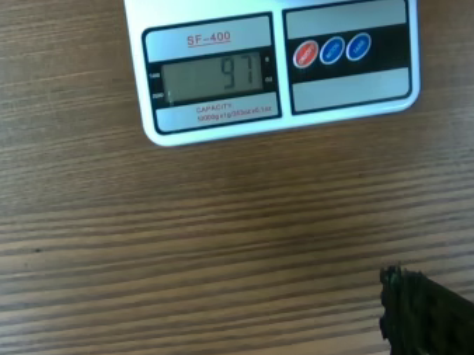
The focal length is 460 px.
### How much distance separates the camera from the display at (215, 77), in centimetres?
Approximately 24 centimetres.

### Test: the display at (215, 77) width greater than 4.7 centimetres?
no

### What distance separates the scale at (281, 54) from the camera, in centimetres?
Roughly 24 centimetres.

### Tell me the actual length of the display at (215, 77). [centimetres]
That's around 5 centimetres.

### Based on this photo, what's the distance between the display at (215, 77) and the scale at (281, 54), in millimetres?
roughly 37 millimetres

